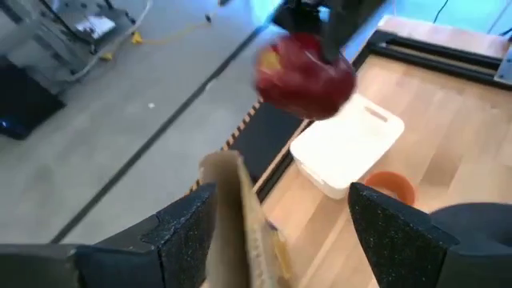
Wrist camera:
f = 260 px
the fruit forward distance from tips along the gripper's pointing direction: 0.11 metres
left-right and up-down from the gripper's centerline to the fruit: 0.03 metres to the right; 0.04 metres up
